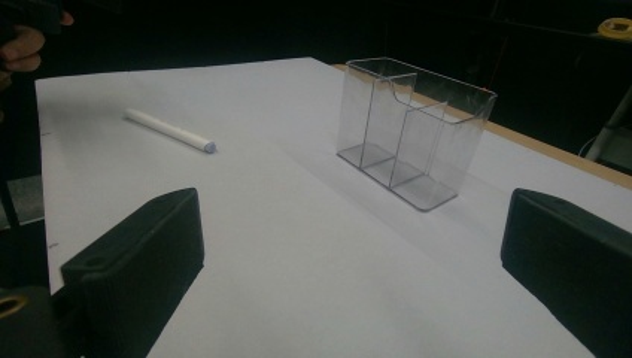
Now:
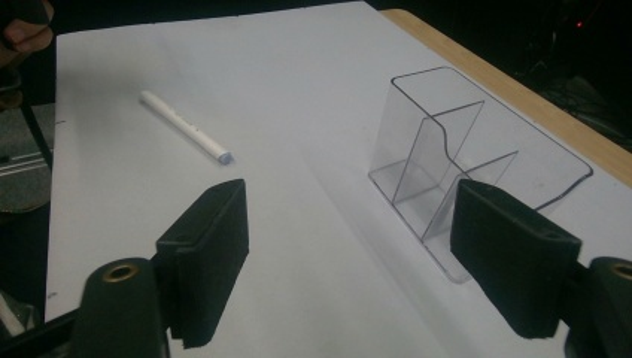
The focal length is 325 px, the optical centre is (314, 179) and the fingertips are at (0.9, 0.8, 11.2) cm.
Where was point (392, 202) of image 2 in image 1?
[360, 167]
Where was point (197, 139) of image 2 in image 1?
[182, 137]
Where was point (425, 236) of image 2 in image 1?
[391, 186]
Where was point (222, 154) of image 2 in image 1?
[207, 143]
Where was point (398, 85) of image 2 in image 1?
[352, 69]
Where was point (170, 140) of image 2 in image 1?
[155, 141]
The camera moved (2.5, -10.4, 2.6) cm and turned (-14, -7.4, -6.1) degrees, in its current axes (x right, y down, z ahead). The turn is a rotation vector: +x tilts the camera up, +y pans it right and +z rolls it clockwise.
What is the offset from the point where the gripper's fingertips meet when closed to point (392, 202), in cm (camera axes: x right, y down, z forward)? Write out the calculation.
Same point in image 1: (360, 167)
Lens distortion: small
Corrected for the turn = (360, 167) rotated by (14, 7.4, 6.1) degrees = (412, 91)
Disparity in y = 91 - 202 = -111 px
Pixels from centre = 91 - 179 = -88 px
Depth = (focal length * move down - pixels from centre * move ahead) / disparity = (325 * (-10.4) - (-88) * 2.6) / (-111) = (-3380 - (-228.8)) / (-111) = -3151.2 / (-111) = 28.4 cm
Right of the camera = (x - centre x) * depth / focal length = (392 - 314) * 28.4 / 325 = 6.8 cm
Down from the camera = (y - centre y) * depth / focal length = (202 - 179) * 28.4 / 325 = 2.0 cm
From the fingertips = (right, down, depth) - fingertips = (6.8, 2.0, 28.4) - (0.9, 0.8, 11.2) = (5.9, 1.2, 17.2) cm
Between the fingers? no
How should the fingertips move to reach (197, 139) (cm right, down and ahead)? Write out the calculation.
Same point in image 1: (182, 137)
Lens distortion: small
Corrected for the turn = (182, 137) rotated by (14, 7.4, 6.1) degrees = (231, 43)
Disparity in y = 43 - 139 = -96 px
Pixels from centre = 43 - 179 = -136 px
Depth = (focal length * move down - pixels from centre * move ahead) / disparity = (325 * (-10.4) - (-136) * 2.6) / (-96) = (-3380 - (-353.6)) / (-96) = -3026.4 / (-96) = 31.5 cm
Right of the camera: about -11.5 cm
Down from the camera: about -4.0 cm
From the fingertips = (right, down, depth) - fingertips = (-11.5, -4.0, 31.5) - (0.9, 0.8, 11.2) = (-12.4, -4.8, 20.3) cm
Between the fingers? no
